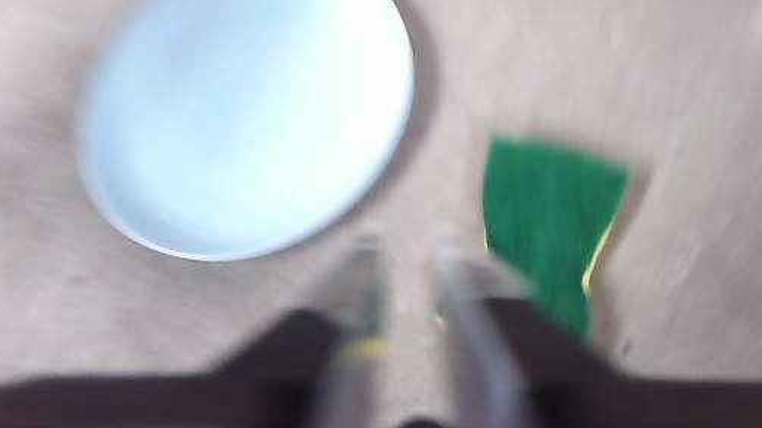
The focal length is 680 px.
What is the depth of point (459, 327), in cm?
10.4
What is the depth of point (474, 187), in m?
0.36
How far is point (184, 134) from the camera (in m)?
0.41
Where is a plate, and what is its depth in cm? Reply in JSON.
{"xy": [251, 94], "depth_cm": 41.3}
